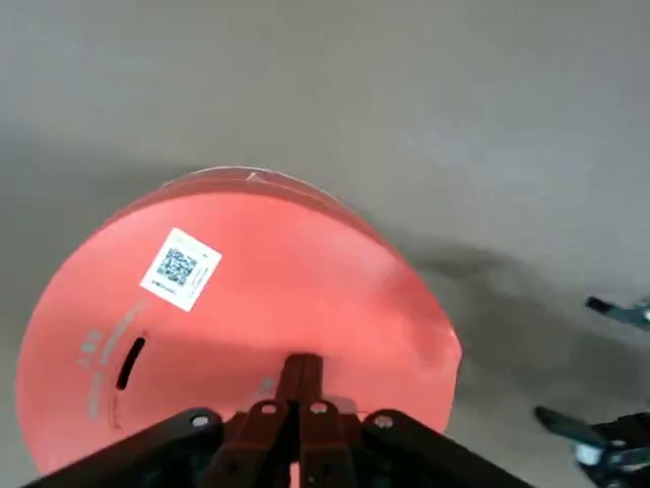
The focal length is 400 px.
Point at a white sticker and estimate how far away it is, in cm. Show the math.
Position in the image: (180, 266)
Opposite edges: (163, 299), (198, 241)
Size in pixels = sqrt((198 - 163)^2 + (299 - 241)^2) = 68 px
True size: about 2.5 cm
Distance = focal length * true size / size in pixels = 400 * 2.5 / 68 = 14.7 cm
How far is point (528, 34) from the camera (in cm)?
32.0
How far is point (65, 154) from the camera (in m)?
0.29
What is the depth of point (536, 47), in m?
0.32
